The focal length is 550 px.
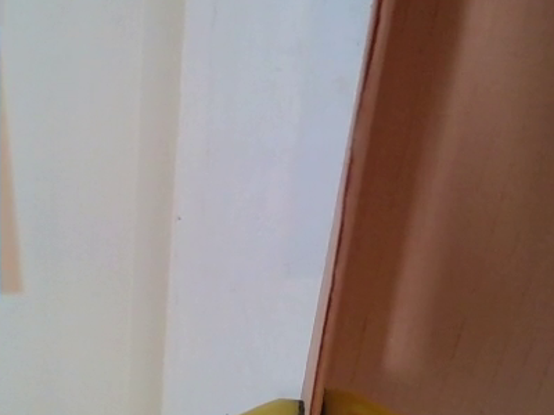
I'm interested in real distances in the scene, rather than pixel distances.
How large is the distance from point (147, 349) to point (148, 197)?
139 mm

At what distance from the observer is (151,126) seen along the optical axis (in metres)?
0.45

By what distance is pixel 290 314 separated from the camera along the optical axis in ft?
0.92

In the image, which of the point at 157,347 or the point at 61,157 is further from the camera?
the point at 157,347

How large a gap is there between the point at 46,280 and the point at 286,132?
0.859 feet

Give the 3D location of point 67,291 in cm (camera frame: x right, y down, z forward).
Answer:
(-17.1, 6.9, 44.8)

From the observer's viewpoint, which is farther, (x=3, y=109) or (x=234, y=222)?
(x=3, y=109)

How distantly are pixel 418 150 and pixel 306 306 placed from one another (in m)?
0.13

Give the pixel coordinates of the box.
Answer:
(550, 240)

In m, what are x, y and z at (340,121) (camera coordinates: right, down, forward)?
(0.028, -0.038, 0.242)

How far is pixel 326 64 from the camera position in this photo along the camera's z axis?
0.25m

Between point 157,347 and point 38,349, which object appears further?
point 157,347

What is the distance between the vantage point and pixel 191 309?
414 millimetres

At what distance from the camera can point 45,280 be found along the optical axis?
439 millimetres

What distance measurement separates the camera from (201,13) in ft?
1.29

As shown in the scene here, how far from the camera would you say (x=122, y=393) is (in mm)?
487

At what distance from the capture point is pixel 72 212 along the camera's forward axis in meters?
0.44

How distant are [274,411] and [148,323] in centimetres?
42.1
